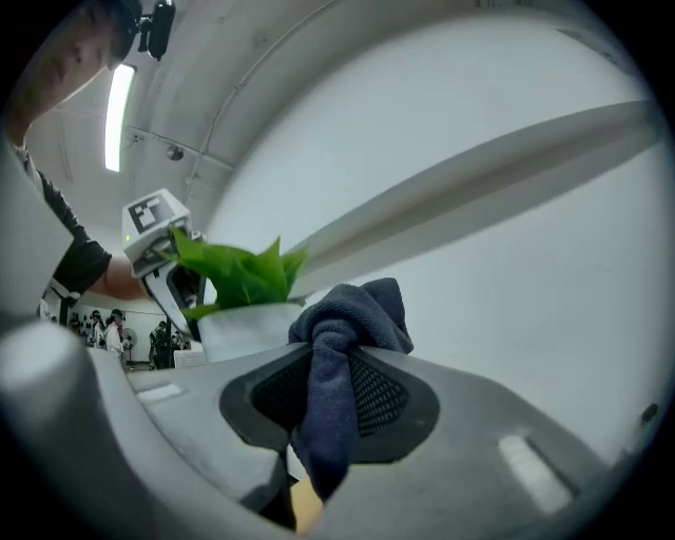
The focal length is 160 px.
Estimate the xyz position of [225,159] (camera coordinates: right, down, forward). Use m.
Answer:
(-1.282, -1.255, 1.404)

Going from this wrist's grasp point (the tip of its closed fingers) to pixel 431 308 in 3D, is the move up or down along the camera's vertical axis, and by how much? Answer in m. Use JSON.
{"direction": "down", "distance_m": 0.062}

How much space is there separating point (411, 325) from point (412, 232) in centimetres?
28.7

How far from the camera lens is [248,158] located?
4.079 feet

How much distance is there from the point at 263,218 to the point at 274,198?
12.1 cm

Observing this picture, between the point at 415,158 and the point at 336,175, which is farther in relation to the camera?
the point at 336,175

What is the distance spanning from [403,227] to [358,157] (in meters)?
0.27

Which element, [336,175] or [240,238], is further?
[240,238]

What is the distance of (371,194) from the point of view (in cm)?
40.0

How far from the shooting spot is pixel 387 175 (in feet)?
1.24

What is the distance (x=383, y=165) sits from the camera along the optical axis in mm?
389

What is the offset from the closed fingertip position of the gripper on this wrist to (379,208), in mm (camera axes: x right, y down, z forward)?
(134, -231, 339)

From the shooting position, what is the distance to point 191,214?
192.3 centimetres

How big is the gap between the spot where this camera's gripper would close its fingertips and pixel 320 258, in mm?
589

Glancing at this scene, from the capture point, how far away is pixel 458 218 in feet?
1.28

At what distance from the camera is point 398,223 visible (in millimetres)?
503

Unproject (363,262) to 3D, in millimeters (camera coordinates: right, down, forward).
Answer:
(97, -22, 563)

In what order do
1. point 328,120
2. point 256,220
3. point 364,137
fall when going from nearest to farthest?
point 364,137 → point 328,120 → point 256,220

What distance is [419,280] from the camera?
44.2cm

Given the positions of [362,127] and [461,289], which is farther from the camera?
[362,127]

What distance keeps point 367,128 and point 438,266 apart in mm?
517

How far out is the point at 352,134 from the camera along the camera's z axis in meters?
0.48

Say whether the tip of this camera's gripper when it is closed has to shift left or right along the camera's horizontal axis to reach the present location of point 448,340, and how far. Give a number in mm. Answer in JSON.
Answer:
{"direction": "right", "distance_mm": 316}

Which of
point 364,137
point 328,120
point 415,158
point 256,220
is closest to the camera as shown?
point 415,158

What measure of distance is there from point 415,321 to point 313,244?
426mm

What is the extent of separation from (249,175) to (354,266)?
3.848ft

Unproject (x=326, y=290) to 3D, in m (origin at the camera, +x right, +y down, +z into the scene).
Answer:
(-0.040, 0.091, 0.644)
